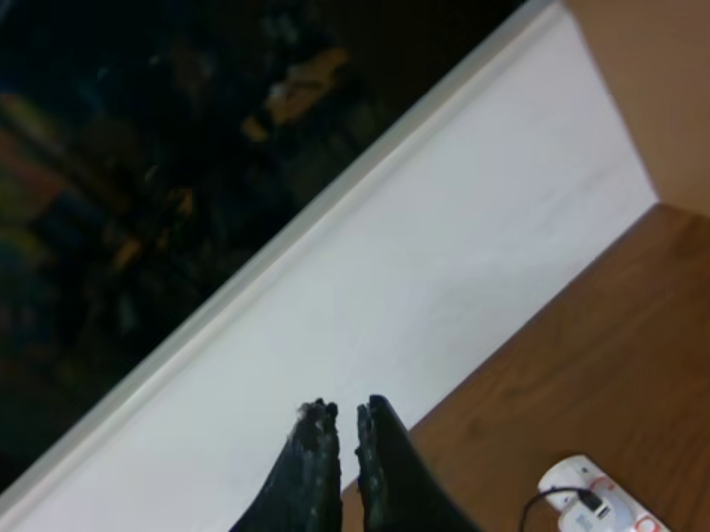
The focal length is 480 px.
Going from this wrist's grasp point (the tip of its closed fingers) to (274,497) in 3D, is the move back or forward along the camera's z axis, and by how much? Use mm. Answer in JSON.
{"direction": "back", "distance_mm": 32}

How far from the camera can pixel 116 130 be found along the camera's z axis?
152.4 centimetres

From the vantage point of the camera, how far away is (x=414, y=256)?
66.7cm

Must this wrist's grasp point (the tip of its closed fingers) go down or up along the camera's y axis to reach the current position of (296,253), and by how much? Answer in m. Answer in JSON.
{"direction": "up", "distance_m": 0.050}

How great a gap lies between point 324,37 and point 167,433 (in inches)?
57.57

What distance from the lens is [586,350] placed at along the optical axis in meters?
0.695

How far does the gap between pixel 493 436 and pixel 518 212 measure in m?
0.323

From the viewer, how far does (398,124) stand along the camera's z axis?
63.2cm

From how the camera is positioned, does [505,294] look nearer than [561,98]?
No

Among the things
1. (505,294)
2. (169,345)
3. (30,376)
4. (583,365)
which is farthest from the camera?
(30,376)

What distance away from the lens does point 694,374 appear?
0.590m

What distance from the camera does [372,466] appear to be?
0.071m

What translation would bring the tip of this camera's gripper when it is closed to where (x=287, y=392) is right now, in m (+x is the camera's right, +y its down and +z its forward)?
(-0.090, 0.143, 0.576)

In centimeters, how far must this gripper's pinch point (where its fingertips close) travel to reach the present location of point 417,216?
56.8

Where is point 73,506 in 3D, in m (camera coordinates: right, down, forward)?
(-0.372, 0.318, 0.611)

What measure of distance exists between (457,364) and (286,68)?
4.221 ft

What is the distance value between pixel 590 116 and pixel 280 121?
121.4 cm

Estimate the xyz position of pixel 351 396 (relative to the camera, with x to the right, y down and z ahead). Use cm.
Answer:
(-0.6, 19.4, 71.4)

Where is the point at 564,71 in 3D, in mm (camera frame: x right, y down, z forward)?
(277, -258, 646)

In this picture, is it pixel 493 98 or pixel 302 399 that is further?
pixel 302 399

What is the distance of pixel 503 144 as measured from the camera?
0.653 m

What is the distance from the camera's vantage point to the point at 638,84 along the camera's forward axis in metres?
0.610

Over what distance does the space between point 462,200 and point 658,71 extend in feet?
0.865

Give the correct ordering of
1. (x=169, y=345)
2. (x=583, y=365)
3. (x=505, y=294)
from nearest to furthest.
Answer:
(x=169, y=345) < (x=583, y=365) < (x=505, y=294)

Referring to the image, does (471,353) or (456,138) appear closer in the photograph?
(456,138)

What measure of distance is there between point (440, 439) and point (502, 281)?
0.848 feet

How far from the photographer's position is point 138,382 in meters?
0.605
